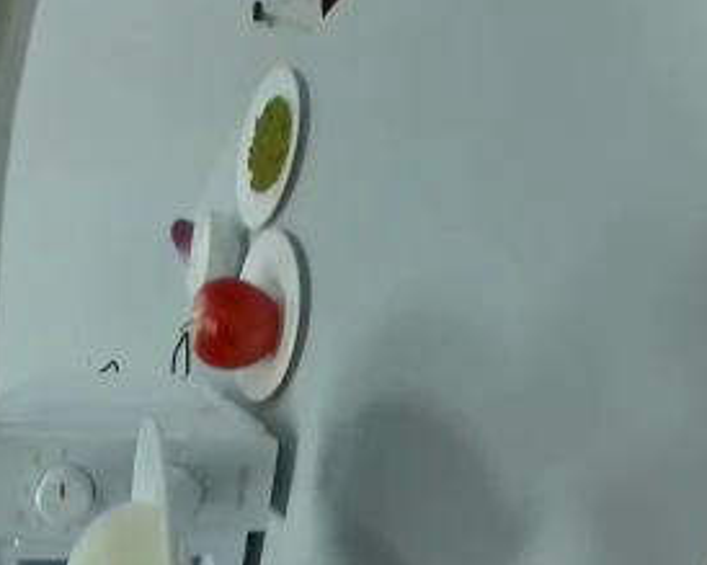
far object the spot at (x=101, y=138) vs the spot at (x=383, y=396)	the spot at (x=101, y=138)
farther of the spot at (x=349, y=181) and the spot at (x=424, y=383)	the spot at (x=349, y=181)
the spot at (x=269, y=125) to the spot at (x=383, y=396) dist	0.290 metres
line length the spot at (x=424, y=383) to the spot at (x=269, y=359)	0.176 metres
